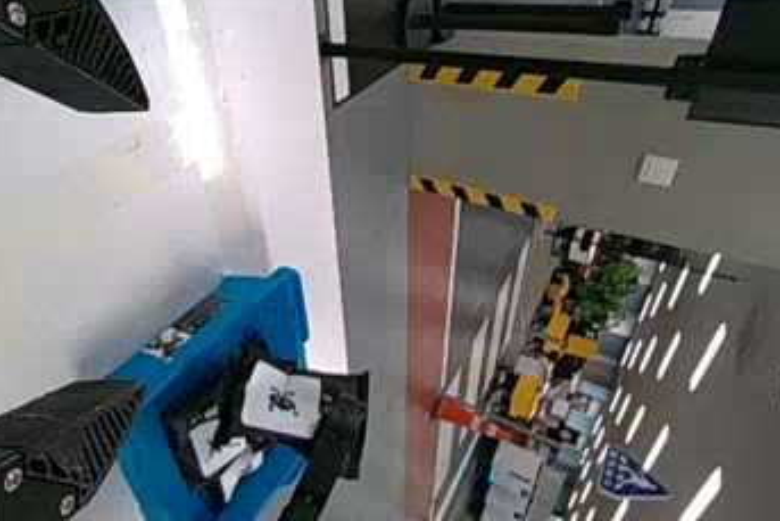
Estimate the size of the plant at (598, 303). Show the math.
Actual size ≈ 146.6 cm
Edge pixels: (576, 321), (638, 272)
Apparent size = √((638 - 576)² + (321 - 272)²) = 79 px
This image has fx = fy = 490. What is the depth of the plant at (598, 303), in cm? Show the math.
Distance from the camera = focal length · actual size / apparent size = 490 · 146.6 / 79 = 909.3 cm
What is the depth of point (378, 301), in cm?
299.3
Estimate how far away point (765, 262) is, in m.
2.024
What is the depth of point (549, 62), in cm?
141.9
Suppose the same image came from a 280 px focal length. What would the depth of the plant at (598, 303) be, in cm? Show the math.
Distance from the camera = focal length · actual size / apparent size = 280 · 146.6 / 79 = 519.6 cm
